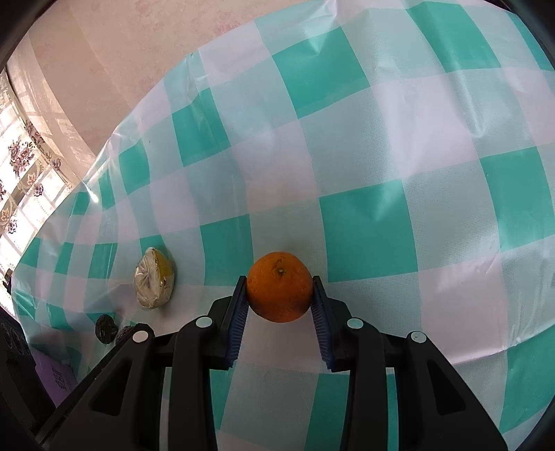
nearest pick (the surface at <274, 112>, the surface at <413, 82>) ... the surface at <413, 82>
farthest of the surface at <144, 262> and the surface at <290, 248> ... the surface at <144, 262>
camera depth of the surface at <329, 239> ... 14 cm
3D distance between the surface at <263, 148> and the surface at <413, 82> ... 12 cm
camera-to-surface at <263, 148> distance ... 15 cm
3D dist the surface at <290, 248> to the surface at <329, 239> ... 3 cm
distance from the surface at <144, 262> to the surface at <274, 112> ... 19 cm
the surface at <218, 170> distance from lens ... 17 cm
